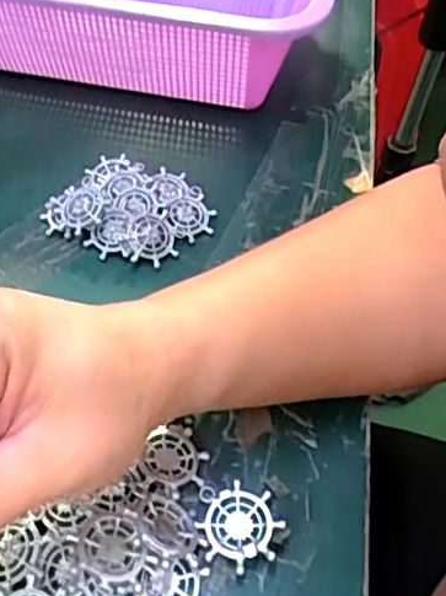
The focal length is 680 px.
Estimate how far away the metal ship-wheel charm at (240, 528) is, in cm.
25.9
